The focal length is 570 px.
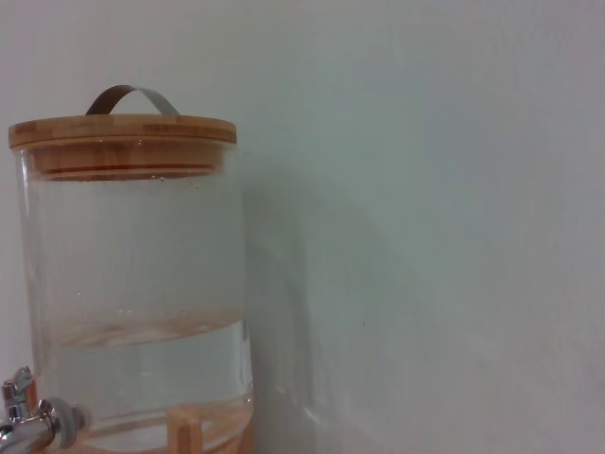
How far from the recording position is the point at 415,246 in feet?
1.419

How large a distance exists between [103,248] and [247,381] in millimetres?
143

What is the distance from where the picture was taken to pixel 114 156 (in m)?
0.354

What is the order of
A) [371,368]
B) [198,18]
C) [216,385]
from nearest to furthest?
[216,385], [371,368], [198,18]

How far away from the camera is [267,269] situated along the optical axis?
50.8 centimetres

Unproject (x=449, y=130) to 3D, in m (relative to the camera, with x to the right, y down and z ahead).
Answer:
(0.100, -0.071, 0.410)

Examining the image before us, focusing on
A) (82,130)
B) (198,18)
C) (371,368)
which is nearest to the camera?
(82,130)

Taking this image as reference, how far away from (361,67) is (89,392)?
300mm

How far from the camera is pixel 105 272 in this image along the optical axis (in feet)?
1.205

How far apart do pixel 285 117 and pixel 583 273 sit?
257 mm

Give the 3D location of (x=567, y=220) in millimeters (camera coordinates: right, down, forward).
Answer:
(169, -6, 377)

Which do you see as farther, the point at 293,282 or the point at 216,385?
the point at 293,282

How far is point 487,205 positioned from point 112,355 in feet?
0.884

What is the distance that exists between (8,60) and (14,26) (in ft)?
0.127

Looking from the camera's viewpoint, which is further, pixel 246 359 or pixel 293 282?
pixel 293 282

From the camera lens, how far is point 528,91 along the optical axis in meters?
0.381

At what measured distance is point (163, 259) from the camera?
377mm

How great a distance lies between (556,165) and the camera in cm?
37.7

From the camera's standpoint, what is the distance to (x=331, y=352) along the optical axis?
482 millimetres

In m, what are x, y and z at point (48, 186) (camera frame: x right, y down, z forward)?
(-0.165, -0.027, 0.365)

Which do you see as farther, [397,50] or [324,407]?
[324,407]

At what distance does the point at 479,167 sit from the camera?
402mm

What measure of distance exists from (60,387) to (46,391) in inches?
0.44
